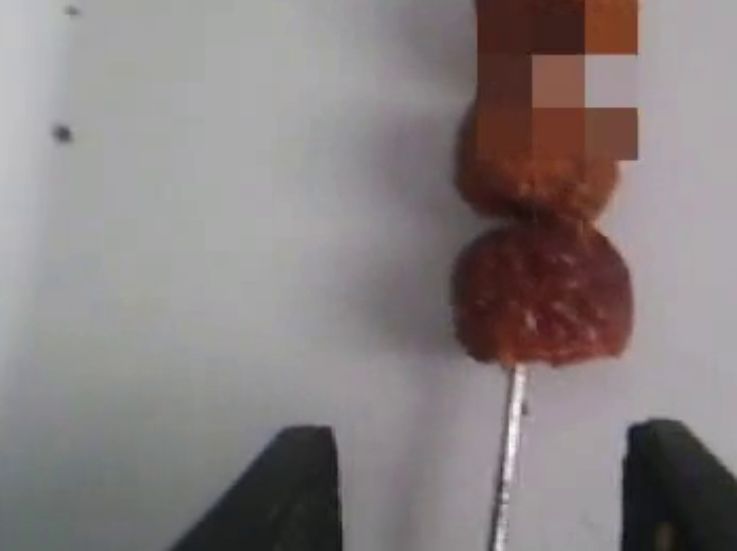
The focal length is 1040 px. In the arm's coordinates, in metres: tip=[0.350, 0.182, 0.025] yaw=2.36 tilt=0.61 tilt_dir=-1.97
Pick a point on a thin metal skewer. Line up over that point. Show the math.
Thin metal skewer: at (514, 410)
Going straight down, the gripper lands at: (544, 484)
Gap right in the picture ≈ -0.006 m
Gap up in the picture ≈ 0.011 m
Picture right, in the arm's axes = (cos(yaw), sin(yaw)) = (cos(2.36), sin(2.36)) = (-0.710, 0.704)
Picture up, in the arm's axes = (-sin(yaw), cos(yaw)) = (-0.704, -0.710)
Move = gap right × picture right + gap up × picture up = -0.006 × (-0.710, 0.704) + 0.011 × (-0.704, -0.710) = (-0.003, -0.012) m
New position = tip + move = (0.350, 0.182) + (-0.003, -0.012) = (0.347, 0.170) m
Length of the move = √((-0.003)² + (-0.012)²) = 0.012 m
Lined up before moving (within 0.02 m)? 0.012 < 0.02, so yes
